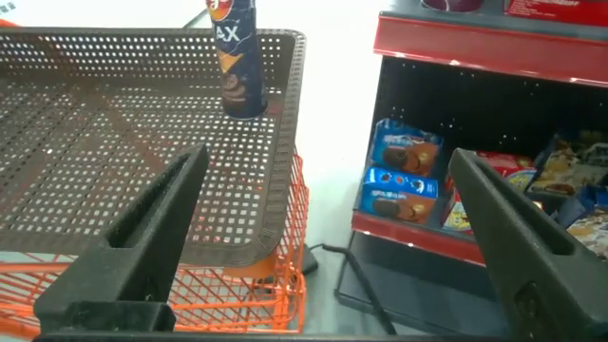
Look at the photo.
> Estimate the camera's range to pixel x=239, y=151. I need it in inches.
roughly 15 inches
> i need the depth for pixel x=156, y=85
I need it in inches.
roughly 19 inches
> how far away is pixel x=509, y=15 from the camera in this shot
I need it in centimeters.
roughly 32 centimeters
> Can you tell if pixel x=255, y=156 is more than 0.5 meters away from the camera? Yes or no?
no
